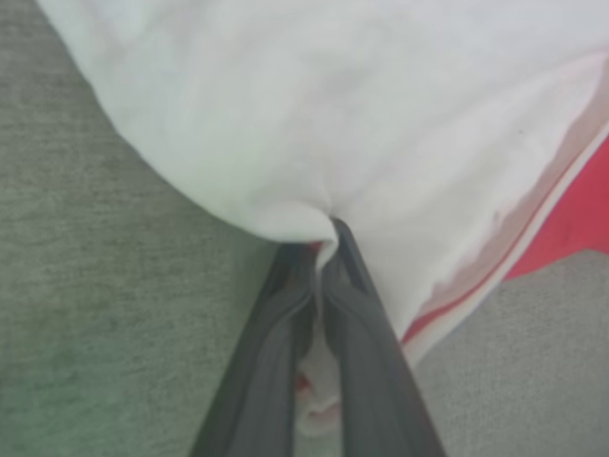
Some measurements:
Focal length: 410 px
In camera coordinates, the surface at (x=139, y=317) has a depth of 9.6 centimeters.
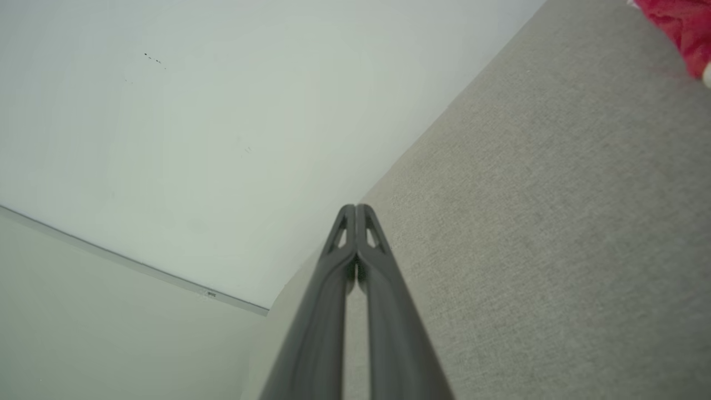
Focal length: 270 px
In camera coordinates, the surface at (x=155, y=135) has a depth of 66.9 centimeters.
